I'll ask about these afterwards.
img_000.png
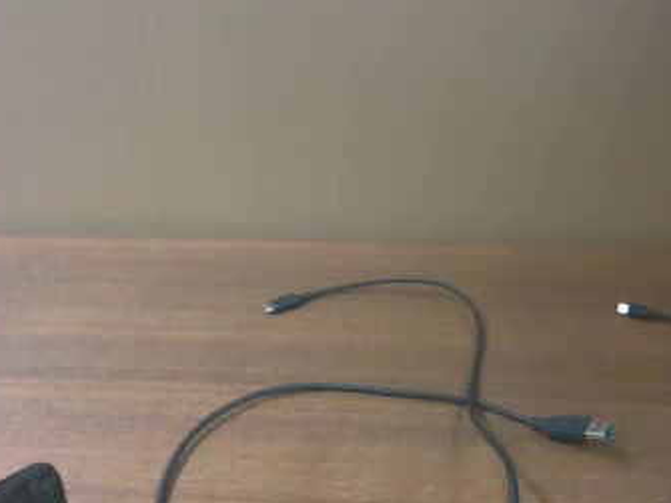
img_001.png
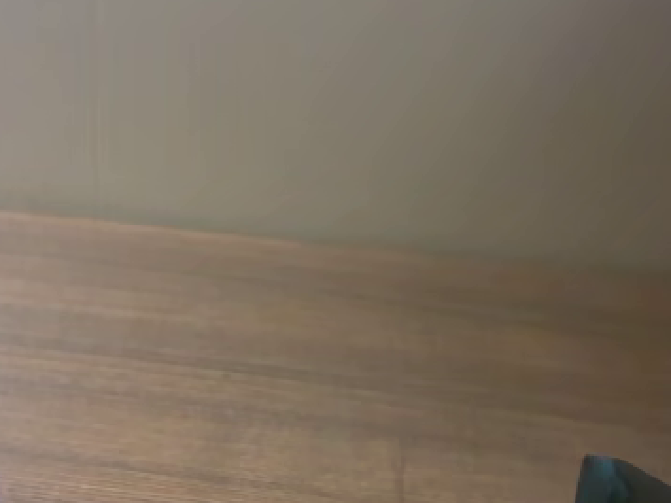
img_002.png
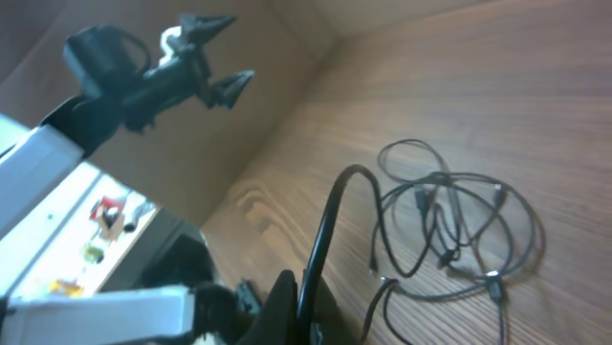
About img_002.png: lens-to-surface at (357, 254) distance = 19 inches
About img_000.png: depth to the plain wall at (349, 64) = 23 inches
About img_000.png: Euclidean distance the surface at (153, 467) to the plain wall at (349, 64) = 15 inches
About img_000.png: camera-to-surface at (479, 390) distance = 17 inches
